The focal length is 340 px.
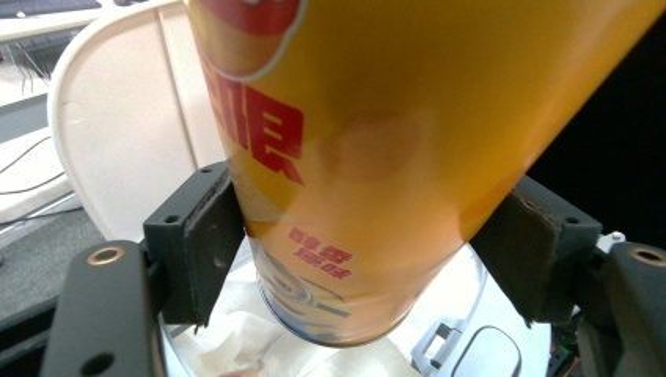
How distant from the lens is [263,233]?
79 millimetres

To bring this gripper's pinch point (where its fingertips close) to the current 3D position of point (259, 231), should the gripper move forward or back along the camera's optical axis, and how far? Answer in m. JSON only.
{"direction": "back", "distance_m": 0.031}

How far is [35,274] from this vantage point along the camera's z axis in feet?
3.874

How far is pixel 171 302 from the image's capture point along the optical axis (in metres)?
0.077

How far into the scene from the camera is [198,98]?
166 millimetres

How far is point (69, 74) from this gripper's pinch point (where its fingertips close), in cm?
11.2

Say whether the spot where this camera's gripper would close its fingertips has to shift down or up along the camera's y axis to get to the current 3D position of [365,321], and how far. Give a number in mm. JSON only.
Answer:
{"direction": "down", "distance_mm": 36}

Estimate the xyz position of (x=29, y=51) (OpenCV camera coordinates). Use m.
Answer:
(-1.428, -0.647, 1.592)

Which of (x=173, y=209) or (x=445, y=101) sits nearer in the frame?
(x=445, y=101)

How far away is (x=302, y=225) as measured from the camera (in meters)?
0.067

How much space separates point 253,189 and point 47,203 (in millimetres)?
1851

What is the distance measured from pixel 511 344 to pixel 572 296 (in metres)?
0.095

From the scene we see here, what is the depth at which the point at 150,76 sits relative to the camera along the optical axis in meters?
0.146

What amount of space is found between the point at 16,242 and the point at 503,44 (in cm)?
176.2

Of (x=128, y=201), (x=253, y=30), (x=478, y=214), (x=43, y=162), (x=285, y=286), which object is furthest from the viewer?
(x=43, y=162)

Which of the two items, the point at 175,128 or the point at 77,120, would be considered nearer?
the point at 77,120

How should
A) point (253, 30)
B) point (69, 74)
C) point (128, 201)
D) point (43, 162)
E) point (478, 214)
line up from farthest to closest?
point (43, 162) > point (128, 201) > point (69, 74) > point (478, 214) > point (253, 30)

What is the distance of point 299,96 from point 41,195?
1945 millimetres

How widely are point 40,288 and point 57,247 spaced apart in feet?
0.612

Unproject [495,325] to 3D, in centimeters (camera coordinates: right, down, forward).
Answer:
(7.7, 6.5, 16.1)

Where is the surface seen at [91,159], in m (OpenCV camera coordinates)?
(-0.096, -0.012, 0.135)

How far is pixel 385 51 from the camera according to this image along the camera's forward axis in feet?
0.126

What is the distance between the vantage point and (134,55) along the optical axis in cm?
13.8

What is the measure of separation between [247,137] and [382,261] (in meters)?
0.038

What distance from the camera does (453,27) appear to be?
36 millimetres

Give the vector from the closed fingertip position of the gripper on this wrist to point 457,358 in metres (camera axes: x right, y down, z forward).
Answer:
(0.045, 0.072, 0.036)

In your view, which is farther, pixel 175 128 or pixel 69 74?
pixel 175 128
